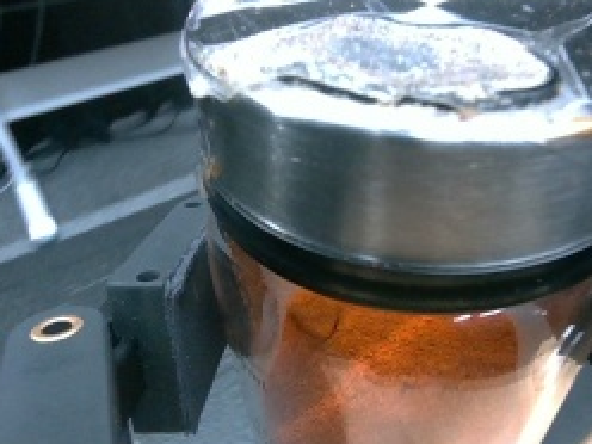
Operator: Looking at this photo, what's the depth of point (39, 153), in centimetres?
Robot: Roughly 217.3 centimetres.
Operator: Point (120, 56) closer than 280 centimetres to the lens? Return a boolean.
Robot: True
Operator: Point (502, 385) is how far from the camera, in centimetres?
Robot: Roughly 7.1 centimetres.
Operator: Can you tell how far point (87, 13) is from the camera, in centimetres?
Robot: Roughly 186.5 centimetres.
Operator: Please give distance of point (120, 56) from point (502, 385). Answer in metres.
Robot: Roughly 2.103 metres.
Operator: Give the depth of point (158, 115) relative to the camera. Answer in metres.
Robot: Roughly 2.375 metres.
